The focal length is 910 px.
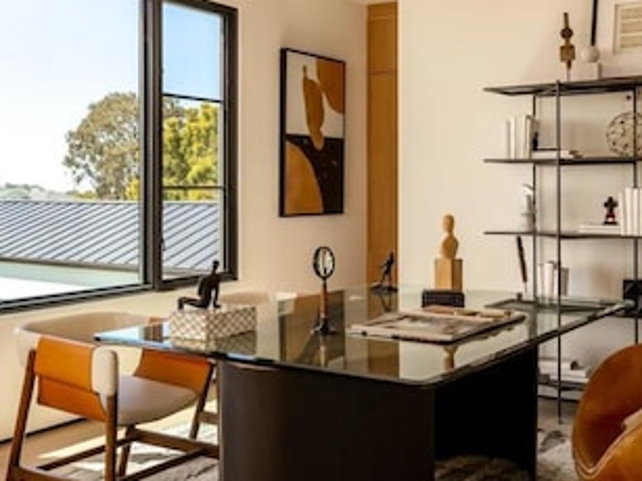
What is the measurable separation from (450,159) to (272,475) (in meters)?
3.52

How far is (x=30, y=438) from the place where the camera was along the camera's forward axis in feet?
15.4

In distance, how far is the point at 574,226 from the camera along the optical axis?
543cm

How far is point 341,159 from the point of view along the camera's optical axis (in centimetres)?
702

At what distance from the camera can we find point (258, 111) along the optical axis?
618cm

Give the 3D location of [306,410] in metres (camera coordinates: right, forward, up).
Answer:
(-0.04, 2.60, -0.48)

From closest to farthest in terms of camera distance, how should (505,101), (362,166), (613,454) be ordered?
(613,454)
(505,101)
(362,166)

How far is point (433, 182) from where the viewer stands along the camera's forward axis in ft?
19.2

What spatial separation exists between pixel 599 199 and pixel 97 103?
298 cm

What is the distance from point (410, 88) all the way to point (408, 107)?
0.12m

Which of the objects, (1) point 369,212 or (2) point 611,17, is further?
(1) point 369,212

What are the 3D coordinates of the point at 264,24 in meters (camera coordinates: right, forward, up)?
(-0.39, 6.23, 1.50)

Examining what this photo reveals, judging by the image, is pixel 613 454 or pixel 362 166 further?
pixel 362 166

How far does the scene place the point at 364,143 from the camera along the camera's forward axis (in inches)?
288

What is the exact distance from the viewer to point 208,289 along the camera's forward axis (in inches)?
116

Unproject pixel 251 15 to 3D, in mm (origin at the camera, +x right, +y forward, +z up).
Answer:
(-469, 6108, 1530)

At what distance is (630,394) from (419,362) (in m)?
1.07

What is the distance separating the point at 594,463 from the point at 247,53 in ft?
13.1

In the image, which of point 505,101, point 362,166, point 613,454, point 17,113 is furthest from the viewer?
point 362,166

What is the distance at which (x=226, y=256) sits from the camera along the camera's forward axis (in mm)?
6062

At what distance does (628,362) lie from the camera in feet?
10.6

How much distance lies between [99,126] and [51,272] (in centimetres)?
88

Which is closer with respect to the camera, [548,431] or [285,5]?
[548,431]
